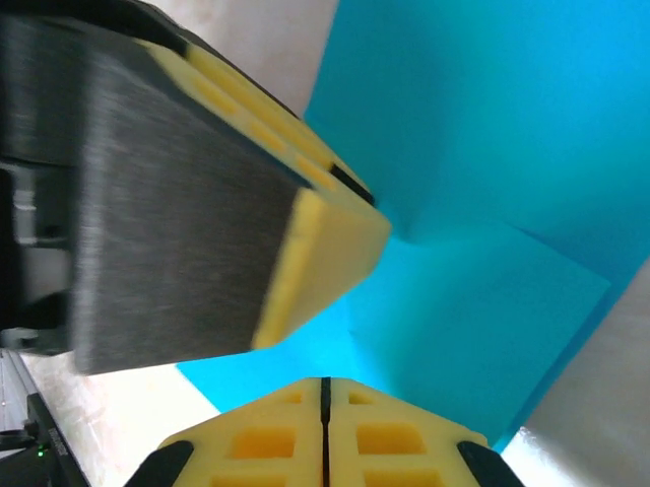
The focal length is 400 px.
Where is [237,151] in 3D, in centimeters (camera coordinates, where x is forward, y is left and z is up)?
(6.1, 1.3, 1.5)

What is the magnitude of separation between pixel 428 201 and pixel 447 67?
33 millimetres

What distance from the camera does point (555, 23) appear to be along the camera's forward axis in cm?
8.1

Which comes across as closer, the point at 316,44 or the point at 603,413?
the point at 603,413

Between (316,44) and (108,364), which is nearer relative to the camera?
(108,364)

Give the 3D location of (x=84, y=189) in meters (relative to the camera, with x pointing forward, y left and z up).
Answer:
(0.060, 0.037, 0.009)

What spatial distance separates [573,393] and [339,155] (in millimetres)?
85

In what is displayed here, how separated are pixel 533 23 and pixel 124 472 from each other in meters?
0.34

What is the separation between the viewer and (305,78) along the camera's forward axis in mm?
129

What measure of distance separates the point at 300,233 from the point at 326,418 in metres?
0.03

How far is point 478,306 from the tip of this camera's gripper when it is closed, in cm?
4.2

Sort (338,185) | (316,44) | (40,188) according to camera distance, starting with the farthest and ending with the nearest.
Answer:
1. (316,44)
2. (338,185)
3. (40,188)

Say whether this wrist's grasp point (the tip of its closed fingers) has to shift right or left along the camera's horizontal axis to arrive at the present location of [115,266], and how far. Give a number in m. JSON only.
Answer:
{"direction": "left", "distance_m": 0.036}

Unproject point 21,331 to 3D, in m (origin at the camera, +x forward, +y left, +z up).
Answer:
(0.077, 0.059, -0.016)

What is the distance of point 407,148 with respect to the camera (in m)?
0.11

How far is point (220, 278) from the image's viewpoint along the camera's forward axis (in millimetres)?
71

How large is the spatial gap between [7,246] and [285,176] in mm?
53

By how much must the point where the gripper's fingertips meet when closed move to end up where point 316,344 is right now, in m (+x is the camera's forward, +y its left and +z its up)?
(0.042, 0.004, 0.003)

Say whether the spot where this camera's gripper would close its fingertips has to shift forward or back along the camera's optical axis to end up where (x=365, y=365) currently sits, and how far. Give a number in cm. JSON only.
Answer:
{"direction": "forward", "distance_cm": 2.8}

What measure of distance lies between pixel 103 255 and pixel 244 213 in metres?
0.02

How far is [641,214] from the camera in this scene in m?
0.07

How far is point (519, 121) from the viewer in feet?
0.28

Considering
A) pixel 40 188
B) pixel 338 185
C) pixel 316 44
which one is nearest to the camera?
pixel 40 188

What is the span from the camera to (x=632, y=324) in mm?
77

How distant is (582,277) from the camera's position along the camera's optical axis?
81 millimetres

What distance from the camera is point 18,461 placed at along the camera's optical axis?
37.0 centimetres
